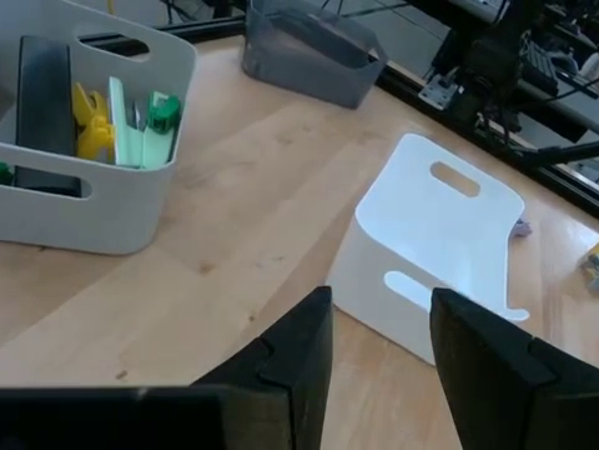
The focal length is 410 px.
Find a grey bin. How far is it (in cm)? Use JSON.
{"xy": [315, 54], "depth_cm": 53.1}
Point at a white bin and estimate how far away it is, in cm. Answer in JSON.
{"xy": [428, 233], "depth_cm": 44.1}
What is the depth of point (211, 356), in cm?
25.0
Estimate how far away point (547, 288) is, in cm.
46.4
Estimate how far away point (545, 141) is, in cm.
86.9
